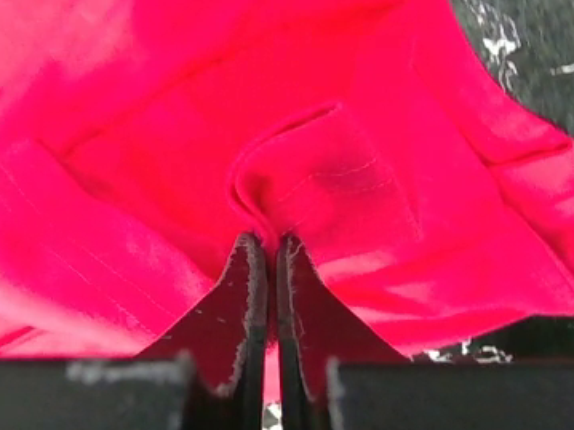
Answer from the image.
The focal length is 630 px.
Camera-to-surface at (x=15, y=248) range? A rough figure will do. Close to 27 centimeters.
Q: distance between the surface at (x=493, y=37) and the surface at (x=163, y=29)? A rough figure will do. I'd say 13 centimeters.
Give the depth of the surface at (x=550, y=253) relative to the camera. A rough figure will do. Somewhere near 25 centimeters.
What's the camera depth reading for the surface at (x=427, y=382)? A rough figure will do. Its depth is about 3 centimeters.
